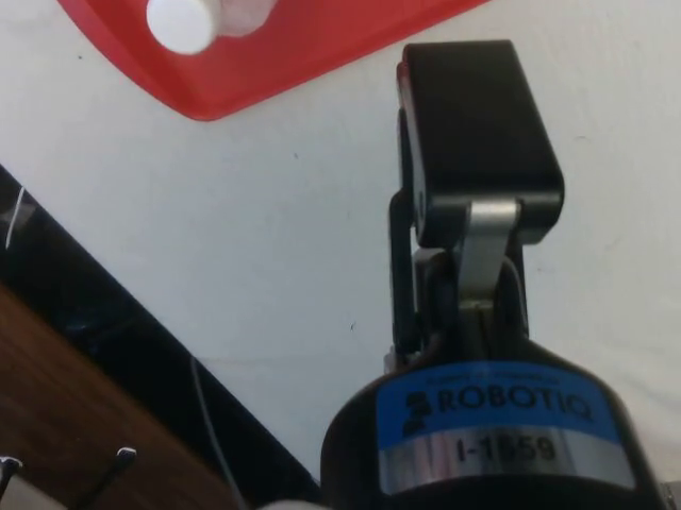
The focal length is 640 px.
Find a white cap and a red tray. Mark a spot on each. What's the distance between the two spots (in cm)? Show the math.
White cap: at (185, 26), depth ≈ 29.5 cm
Red tray: at (309, 37), depth ≈ 52.7 cm
Difference across the image ≈ 8.8 cm
Depth difference = 52.7 - 29.5 = 23.2 cm
Total distance = sqrt(difference across the image^2 + depth difference^2) = sqrt(8.8^2 + 23.2^2) = 24.8 cm
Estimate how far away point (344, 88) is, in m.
0.56
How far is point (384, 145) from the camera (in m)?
0.59
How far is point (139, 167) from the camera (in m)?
0.64
